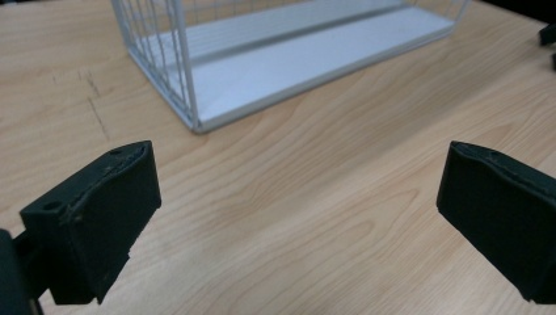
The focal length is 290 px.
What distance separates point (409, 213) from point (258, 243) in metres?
0.11

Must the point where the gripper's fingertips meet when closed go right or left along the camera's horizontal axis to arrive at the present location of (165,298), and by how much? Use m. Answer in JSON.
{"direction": "left", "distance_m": 0.071}

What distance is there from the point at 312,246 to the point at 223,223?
59mm

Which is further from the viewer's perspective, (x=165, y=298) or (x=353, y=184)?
(x=353, y=184)

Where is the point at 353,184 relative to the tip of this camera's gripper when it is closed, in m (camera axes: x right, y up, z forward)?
(0.047, -0.018, 0.103)

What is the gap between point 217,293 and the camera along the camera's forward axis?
0.518ft

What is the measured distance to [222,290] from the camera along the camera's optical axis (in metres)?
0.16

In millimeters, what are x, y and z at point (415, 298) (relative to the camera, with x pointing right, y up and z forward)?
(80, -82, 165)

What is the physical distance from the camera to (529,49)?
411mm

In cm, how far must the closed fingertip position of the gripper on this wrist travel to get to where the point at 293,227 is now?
8.8

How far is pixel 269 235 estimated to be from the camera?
7.19 inches

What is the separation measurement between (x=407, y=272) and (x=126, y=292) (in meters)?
0.16

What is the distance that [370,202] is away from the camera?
0.20m

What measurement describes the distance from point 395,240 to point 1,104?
34.1cm

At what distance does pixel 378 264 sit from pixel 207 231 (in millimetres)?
109

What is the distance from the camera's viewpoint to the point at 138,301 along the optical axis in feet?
0.50

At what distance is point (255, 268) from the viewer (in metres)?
0.17

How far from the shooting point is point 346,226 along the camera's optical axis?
7.53 inches

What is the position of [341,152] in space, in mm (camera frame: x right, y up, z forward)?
(53, 4, 236)

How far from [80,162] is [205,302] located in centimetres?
14.4

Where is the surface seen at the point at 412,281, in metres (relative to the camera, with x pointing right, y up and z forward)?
(0.081, -0.075, 0.171)

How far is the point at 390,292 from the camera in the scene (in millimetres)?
166
